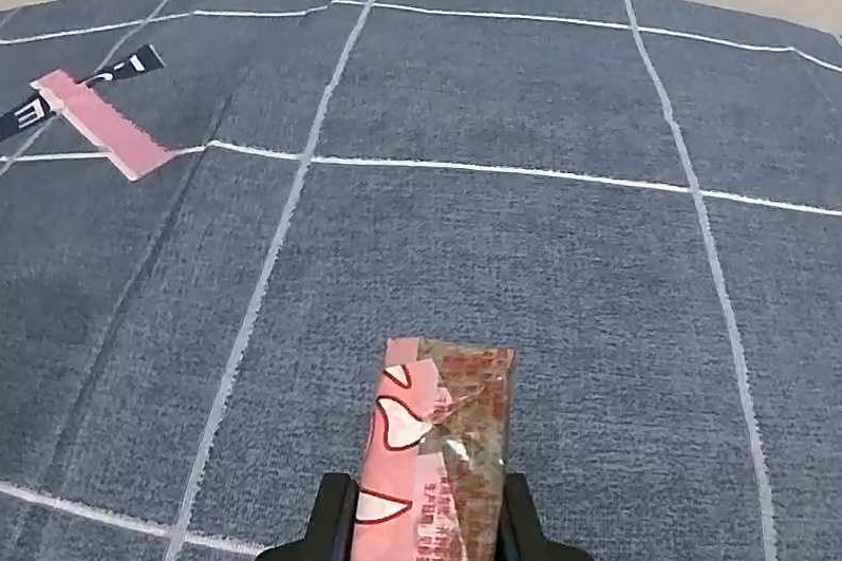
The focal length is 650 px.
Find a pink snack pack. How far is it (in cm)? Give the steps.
Location: (433, 468)
Endpoints: (360, 478), (501, 496)
Size in the image = √((501 − 360)² + (496 − 478)²) = 142 px
True size ≈ 2.3 cm
Distance from the camera = focal length × true size ÷ size in the image = 650 × 2.3 ÷ 142 = 10.5 cm
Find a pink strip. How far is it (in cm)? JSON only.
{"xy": [75, 100], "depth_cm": 24.4}
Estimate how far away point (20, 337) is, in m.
0.16
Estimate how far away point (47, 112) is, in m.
0.24
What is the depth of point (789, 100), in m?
0.24
